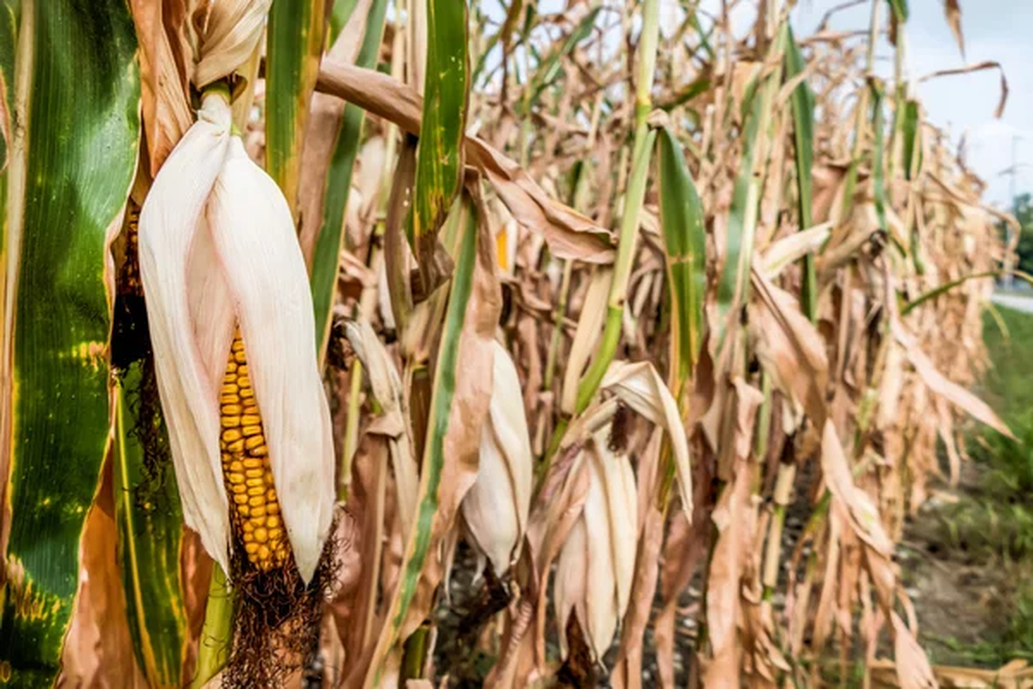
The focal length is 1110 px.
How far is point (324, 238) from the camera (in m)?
0.676
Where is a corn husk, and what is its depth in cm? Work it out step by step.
Pixel: (198, 316)
Opposite edges: (205, 99), (305, 577)
Span in pixels = sqrt((305 - 205)^2 + (577 - 99)^2) = 488 px
True span: about 22.6 cm
Depth = focal length * true span / span in pixels = 1110 * 22.6 / 488 = 51.4 cm
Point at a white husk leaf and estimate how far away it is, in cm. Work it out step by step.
Pixel: (178, 321)
Opposite edges: (205, 100), (226, 569)
Span in pixels = sqrt((226 - 205)^2 + (569 - 100)^2) = 469 px
True span: about 21.4 cm
Depth = focal length * true span / span in pixels = 1110 * 21.4 / 469 = 50.6 cm
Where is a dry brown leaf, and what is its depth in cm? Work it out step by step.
Pixel: (479, 155)
Opposite edges: (327, 59), (610, 259)
Span in pixels = sqrt((610 - 327)^2 + (259 - 59)^2) = 347 px
True span: about 23.0 cm
Depth = focal length * true span / span in pixels = 1110 * 23.0 / 347 = 73.6 cm
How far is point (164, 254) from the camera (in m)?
0.497
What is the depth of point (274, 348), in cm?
50.8
